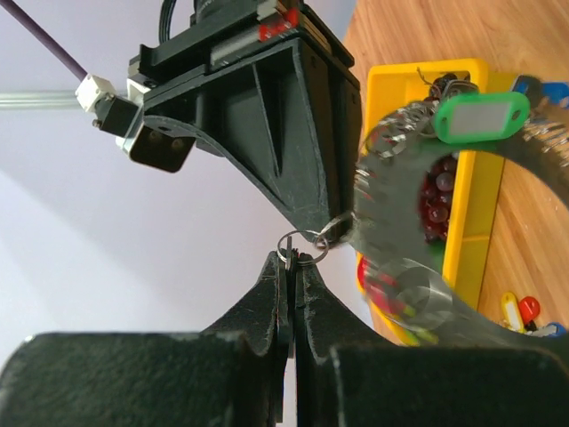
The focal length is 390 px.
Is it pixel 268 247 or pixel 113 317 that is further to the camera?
pixel 268 247

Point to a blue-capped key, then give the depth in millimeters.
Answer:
[553,92], 341 millimeters

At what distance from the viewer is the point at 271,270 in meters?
0.124

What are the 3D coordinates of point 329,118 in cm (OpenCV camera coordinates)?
(1.8, -3.9, 15.8)

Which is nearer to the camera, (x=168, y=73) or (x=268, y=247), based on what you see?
(x=168, y=73)

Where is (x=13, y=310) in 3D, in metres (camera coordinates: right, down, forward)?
(-0.500, 0.178, 0.716)

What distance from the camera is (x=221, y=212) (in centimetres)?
86.0

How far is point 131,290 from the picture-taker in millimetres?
759

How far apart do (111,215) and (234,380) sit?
0.863 m

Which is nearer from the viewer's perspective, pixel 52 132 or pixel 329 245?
pixel 329 245

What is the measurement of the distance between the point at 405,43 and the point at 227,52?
0.494m

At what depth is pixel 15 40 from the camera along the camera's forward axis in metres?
0.828

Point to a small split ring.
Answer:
(304, 242)

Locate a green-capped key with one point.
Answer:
(481,116)

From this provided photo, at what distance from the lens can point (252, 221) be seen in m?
0.863

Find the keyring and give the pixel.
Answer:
(525,266)

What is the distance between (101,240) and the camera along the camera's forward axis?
792mm

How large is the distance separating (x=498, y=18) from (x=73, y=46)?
2.609 ft

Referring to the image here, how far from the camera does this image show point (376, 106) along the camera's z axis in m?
0.580

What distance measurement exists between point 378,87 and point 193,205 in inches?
18.77

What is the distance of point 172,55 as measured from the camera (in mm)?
183
